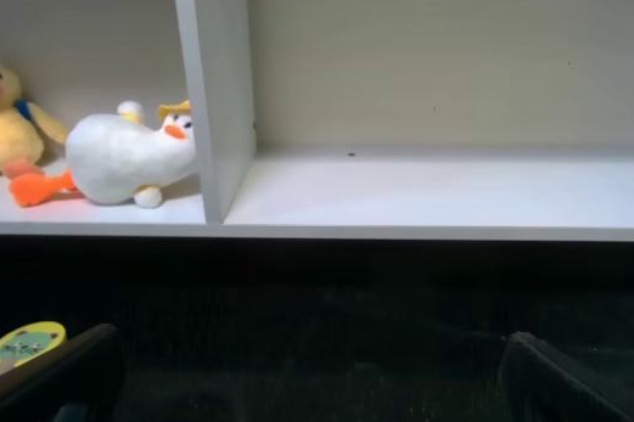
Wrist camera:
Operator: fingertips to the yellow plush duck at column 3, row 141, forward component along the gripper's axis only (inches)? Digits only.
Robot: 11.8
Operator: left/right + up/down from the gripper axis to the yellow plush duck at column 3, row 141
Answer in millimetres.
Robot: left 313 / down 49
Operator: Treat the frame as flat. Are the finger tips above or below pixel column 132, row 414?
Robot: above
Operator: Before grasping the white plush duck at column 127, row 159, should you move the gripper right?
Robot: nope
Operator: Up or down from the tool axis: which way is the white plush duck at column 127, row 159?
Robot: down
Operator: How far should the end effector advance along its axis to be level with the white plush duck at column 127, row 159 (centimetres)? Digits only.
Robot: 23.4
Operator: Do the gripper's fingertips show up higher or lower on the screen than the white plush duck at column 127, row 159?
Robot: lower
